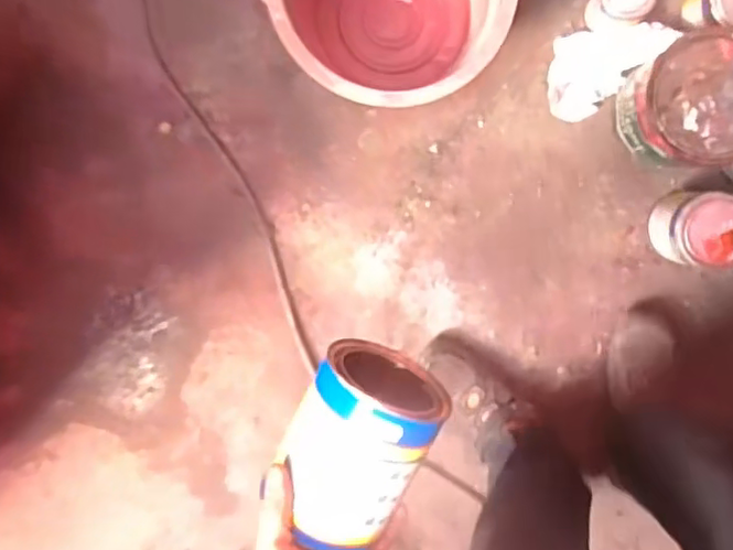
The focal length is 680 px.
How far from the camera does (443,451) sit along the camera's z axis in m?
1.04

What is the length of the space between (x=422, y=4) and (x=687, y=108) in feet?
1.25

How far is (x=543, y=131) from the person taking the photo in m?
0.99

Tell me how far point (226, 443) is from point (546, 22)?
78.2cm

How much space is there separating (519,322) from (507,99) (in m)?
0.34

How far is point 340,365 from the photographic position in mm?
524

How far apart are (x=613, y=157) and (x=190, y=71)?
2.067 feet

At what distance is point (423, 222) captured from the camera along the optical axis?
3.314 ft

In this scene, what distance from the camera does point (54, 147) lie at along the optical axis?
1042mm

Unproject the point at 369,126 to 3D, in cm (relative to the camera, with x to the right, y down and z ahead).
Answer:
(0.7, -21.4, 96.8)

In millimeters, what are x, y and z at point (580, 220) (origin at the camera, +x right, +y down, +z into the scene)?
(328, -83, 1010)

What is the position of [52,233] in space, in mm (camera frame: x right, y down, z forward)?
(-468, -65, 1071)

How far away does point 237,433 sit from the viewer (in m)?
1.04

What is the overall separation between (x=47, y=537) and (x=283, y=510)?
75.1 cm

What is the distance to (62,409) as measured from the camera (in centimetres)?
107.2

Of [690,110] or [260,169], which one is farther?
[260,169]

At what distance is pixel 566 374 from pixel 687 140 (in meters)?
0.40

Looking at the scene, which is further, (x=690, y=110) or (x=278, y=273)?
(x=278, y=273)

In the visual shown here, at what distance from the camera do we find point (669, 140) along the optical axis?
0.78 metres

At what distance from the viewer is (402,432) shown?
49.6cm

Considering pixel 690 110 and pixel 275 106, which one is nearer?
pixel 690 110
